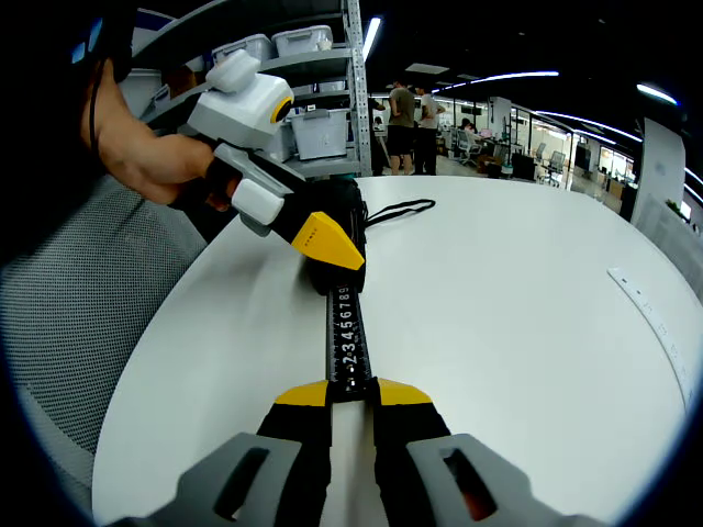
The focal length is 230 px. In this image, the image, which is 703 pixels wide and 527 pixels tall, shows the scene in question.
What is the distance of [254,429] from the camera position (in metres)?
0.10

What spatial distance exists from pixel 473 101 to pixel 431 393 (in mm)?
6888

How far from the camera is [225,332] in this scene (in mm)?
165

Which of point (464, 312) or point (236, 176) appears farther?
point (464, 312)

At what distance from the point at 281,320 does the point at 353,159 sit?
985 mm

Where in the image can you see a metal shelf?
[355,88]

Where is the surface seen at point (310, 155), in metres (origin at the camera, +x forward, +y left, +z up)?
(1.074, 0.233, 0.599)

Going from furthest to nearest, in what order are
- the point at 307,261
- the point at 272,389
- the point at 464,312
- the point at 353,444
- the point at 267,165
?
1. the point at 307,261
2. the point at 267,165
3. the point at 464,312
4. the point at 272,389
5. the point at 353,444

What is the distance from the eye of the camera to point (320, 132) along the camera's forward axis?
0.99 meters

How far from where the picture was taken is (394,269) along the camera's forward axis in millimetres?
219

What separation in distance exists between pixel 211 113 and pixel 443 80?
6678 millimetres

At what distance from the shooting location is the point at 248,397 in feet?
0.39

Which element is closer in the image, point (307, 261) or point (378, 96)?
point (307, 261)

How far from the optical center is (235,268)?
24.4 cm

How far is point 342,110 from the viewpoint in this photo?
0.93 metres

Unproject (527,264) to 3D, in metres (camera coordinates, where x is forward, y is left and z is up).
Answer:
(0.208, -0.192, 0.009)

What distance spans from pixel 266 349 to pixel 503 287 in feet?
0.68

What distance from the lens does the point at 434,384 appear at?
0.12 metres
